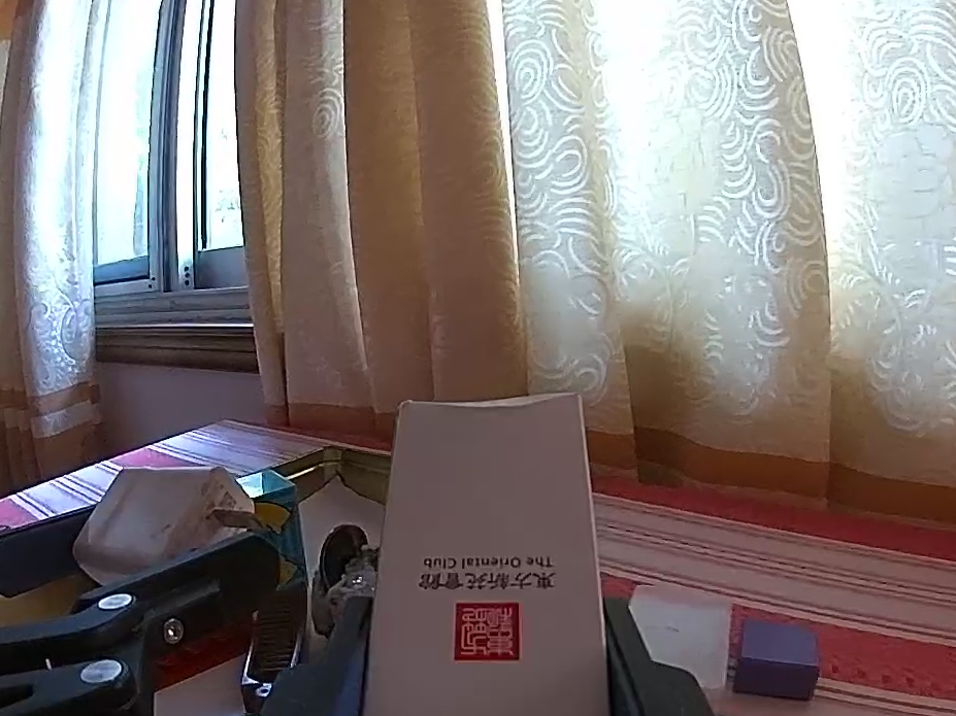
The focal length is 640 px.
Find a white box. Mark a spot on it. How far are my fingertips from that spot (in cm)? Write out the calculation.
Where the fingertips would meet: pixel (486, 624), depth: about 12.9 cm
White box: pixel (487, 625), depth: about 10.3 cm
Forward = object depth - fingertip depth = 10.3 - 12.9 = -2.6 cm
Right of the fingertips: about 0.0 cm
Down from the fingertips: about -0.7 cm
Total distance = sqrt(forward^2 + right^2 + down^2) = sqrt((-2.6)^2 + 0.0^2 + (-0.7)^2) = 2.7 cm
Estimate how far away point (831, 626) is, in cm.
29.7
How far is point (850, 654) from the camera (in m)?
0.27
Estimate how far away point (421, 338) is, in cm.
56.2
